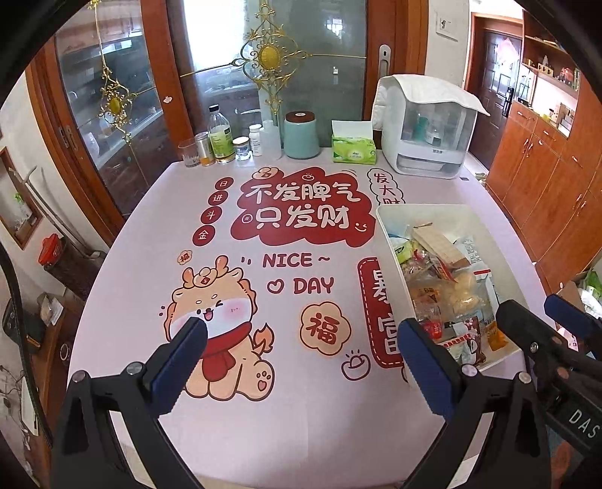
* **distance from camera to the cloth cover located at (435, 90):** 39 centimeters
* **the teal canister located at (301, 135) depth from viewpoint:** 60 centimeters
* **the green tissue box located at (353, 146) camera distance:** 60 centimeters
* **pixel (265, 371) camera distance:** 31 centimeters
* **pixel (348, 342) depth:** 33 centimeters
